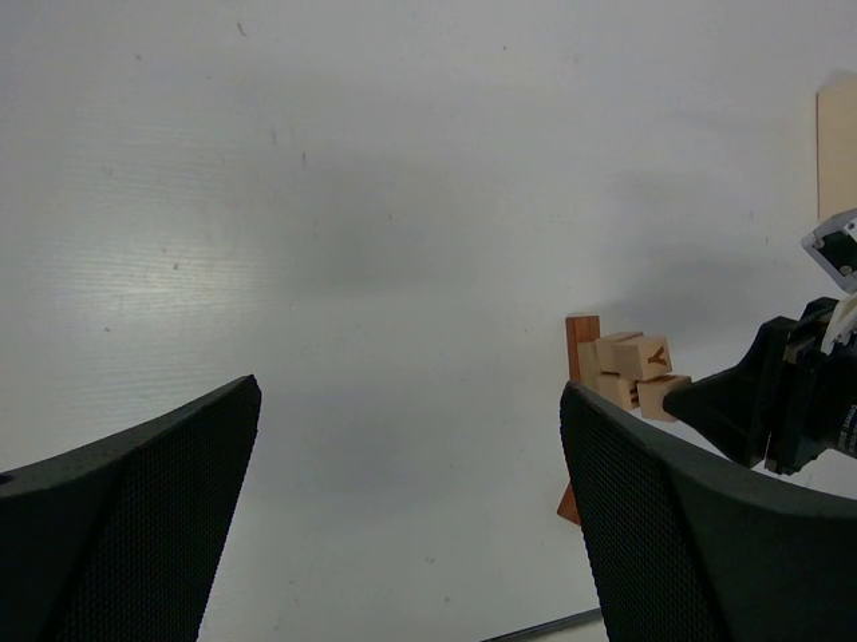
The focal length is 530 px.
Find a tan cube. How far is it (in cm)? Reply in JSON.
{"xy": [640, 355], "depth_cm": 41.4}
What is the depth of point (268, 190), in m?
0.419
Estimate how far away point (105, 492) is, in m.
0.078
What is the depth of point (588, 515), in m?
0.120
